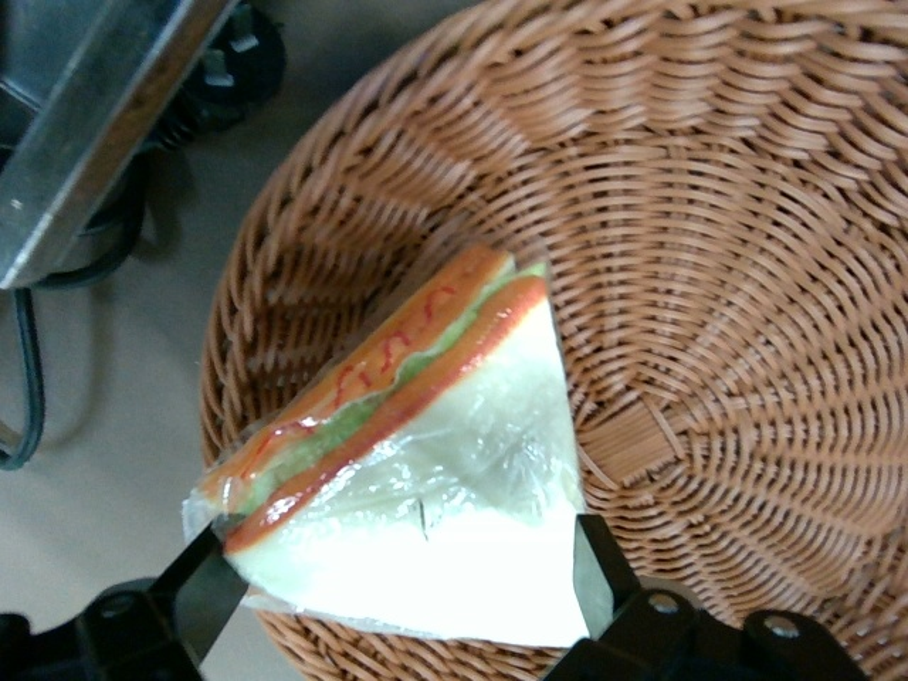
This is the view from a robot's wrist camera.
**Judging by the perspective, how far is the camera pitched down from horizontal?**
Approx. 73 deg

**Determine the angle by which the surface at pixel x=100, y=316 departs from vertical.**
Approx. 90 deg

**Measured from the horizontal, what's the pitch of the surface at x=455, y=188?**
Approx. 52 deg

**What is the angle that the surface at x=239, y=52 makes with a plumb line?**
Approx. 24 deg

